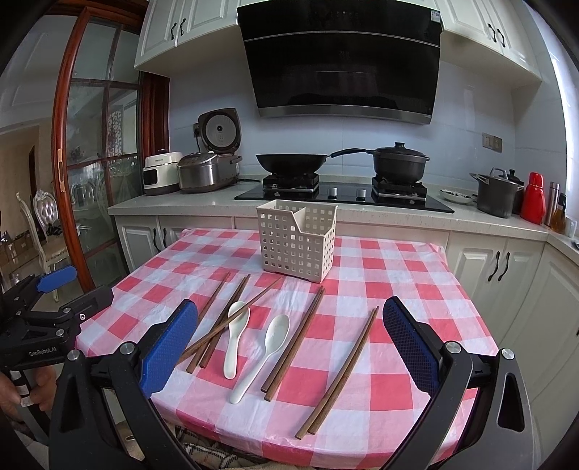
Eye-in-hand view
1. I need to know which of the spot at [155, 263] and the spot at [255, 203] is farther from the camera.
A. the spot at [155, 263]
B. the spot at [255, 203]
B. the spot at [255, 203]
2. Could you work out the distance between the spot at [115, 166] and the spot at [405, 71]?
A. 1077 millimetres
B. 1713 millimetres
B. 1713 millimetres
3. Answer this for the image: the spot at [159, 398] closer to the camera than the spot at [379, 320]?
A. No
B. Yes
B. Yes
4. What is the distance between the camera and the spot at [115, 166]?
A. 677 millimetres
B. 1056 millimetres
B. 1056 millimetres
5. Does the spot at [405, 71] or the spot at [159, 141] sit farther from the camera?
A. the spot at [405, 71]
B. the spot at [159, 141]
B. the spot at [159, 141]
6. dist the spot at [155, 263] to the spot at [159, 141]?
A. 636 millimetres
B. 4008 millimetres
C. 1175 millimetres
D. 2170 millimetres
C. 1175 millimetres
